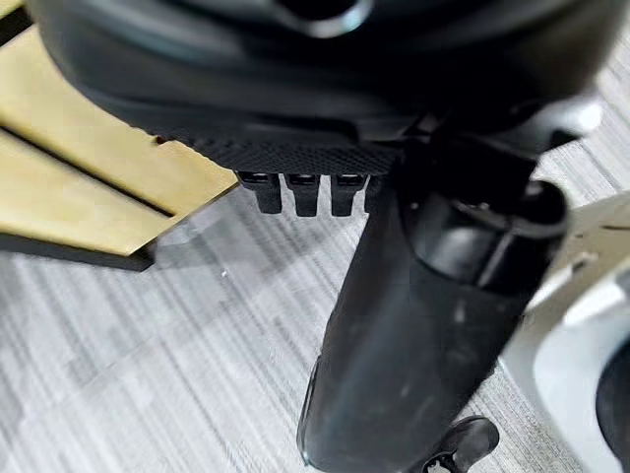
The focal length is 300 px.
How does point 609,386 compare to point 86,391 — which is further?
point 86,391

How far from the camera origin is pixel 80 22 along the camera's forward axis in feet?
0.137

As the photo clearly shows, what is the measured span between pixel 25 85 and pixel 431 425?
1.229 feet

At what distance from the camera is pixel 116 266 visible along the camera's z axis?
1.912 feet

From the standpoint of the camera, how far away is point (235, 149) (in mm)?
71

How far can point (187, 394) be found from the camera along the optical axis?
2.039 feet

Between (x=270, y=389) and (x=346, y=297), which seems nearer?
(x=346, y=297)

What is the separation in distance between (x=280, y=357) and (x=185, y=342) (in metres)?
0.206

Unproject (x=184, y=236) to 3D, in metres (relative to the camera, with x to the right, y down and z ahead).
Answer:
(-0.327, -0.024, 0.670)

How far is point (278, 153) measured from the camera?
0.073 metres

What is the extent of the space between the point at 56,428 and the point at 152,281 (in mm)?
365

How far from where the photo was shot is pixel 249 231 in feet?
2.171

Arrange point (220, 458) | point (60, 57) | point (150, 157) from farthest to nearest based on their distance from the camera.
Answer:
point (220, 458)
point (150, 157)
point (60, 57)

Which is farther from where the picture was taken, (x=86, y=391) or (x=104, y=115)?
(x=86, y=391)

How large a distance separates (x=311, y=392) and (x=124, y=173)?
0.426m

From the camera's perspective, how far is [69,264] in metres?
0.679

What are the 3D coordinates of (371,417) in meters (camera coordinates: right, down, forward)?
(0.011, 0.044, 0.078)

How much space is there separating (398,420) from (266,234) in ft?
1.998

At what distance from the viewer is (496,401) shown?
586mm

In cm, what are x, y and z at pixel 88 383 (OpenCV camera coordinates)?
(-51.8, 29.0, 63.6)

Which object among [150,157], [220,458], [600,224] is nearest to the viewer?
[600,224]

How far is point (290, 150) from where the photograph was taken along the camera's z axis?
0.230ft

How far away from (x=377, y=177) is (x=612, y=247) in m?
0.077
